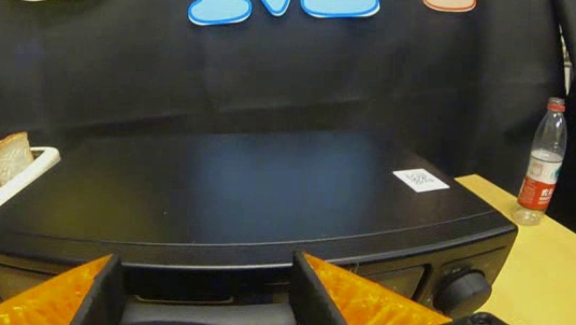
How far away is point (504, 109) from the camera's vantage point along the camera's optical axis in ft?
2.330

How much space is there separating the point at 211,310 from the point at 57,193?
0.469 feet

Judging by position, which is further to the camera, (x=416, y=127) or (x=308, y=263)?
(x=416, y=127)

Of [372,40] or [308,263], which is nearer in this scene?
[308,263]

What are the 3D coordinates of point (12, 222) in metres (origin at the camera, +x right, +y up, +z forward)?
(-0.156, -0.046, 0.157)

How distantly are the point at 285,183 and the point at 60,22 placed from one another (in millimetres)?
544

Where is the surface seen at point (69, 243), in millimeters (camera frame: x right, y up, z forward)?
(-106, -50, 148)

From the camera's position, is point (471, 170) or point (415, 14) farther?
point (471, 170)

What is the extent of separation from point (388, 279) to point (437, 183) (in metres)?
0.098

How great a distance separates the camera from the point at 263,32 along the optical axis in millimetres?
572

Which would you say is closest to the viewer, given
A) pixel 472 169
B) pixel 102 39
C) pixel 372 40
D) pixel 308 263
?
pixel 308 263

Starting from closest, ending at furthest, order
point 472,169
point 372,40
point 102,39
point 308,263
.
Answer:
1. point 308,263
2. point 102,39
3. point 372,40
4. point 472,169

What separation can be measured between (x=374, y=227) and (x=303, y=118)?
474 millimetres

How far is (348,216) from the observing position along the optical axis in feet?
0.631

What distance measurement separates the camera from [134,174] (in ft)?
0.787

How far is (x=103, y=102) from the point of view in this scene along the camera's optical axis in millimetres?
541

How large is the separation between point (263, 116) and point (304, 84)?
99 millimetres

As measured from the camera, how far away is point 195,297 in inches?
5.78

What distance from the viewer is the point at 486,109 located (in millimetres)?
724

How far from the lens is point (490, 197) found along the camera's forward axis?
565 mm

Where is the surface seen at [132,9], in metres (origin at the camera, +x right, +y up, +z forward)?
(-0.256, 0.300, 0.505)

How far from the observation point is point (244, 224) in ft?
0.596

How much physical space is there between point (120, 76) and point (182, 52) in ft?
0.388
